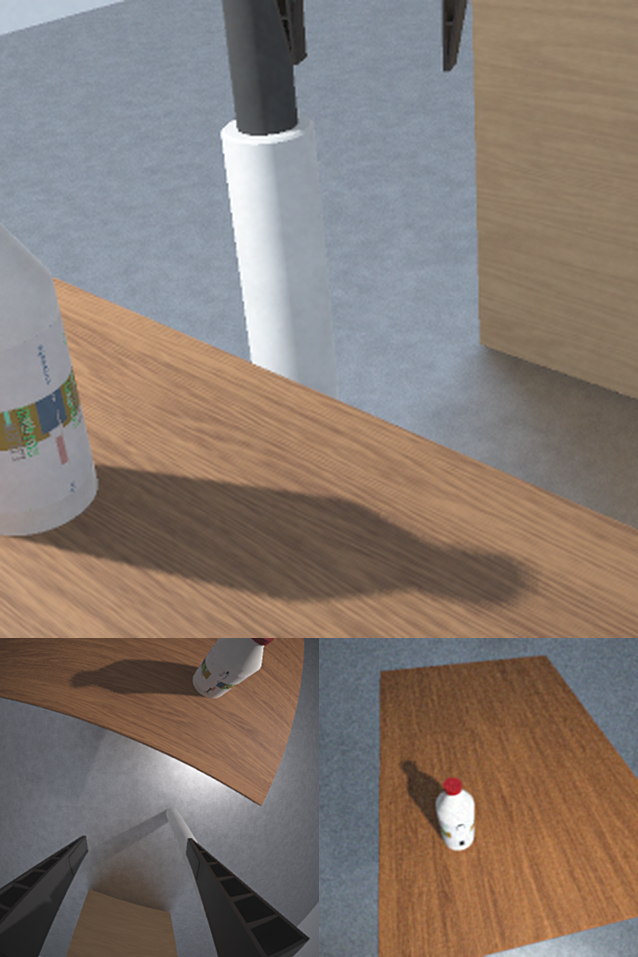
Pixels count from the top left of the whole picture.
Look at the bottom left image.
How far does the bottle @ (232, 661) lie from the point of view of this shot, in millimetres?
Around 150 millimetres

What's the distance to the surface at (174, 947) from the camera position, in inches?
Around 42.0 inches

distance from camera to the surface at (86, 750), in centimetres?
Around 107.9 centimetres

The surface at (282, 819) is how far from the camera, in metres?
Around 1.365 metres

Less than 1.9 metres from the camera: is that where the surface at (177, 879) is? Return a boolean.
True

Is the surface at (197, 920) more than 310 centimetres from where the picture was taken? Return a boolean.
False

